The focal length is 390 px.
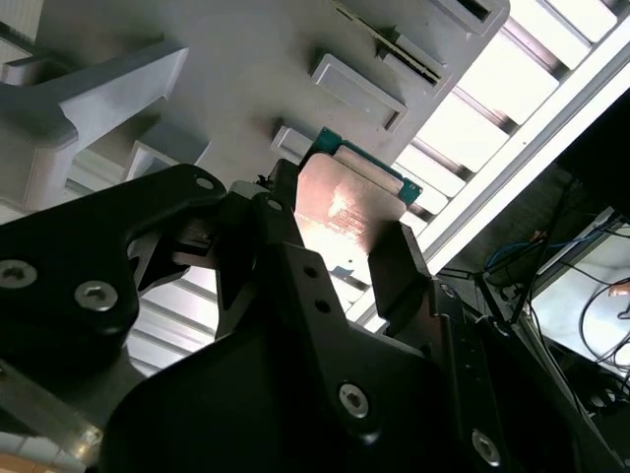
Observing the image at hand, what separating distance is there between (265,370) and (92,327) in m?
0.029

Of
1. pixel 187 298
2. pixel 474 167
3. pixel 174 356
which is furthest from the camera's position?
pixel 174 356

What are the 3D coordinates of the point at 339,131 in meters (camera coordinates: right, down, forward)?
(0.016, -0.064, 0.243)

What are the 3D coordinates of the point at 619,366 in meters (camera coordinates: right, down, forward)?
(1.118, 0.479, 1.408)

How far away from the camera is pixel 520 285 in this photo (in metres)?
1.292

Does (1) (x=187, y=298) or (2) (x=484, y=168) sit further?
(1) (x=187, y=298)

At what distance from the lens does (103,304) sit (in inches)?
2.52

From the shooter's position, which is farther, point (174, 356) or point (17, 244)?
point (174, 356)

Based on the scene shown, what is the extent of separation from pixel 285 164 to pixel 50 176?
7.4 centimetres

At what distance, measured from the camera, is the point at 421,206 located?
0.923 feet

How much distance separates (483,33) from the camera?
191mm

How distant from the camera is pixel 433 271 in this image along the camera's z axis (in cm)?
31.2

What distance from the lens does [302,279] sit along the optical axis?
3.27 inches

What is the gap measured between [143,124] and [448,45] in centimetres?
18.9

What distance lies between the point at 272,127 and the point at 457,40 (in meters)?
0.117

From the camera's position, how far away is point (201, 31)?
0.216m

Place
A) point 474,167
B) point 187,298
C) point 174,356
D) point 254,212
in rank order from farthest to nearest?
point 174,356, point 187,298, point 474,167, point 254,212

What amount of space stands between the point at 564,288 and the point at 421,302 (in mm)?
1333

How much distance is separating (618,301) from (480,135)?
1.340 m

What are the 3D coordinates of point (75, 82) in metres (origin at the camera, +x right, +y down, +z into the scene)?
(-0.082, -0.053, 0.134)

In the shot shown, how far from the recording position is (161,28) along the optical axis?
0.216 metres

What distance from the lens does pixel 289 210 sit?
0.369ft

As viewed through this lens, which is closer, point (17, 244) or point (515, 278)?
point (17, 244)
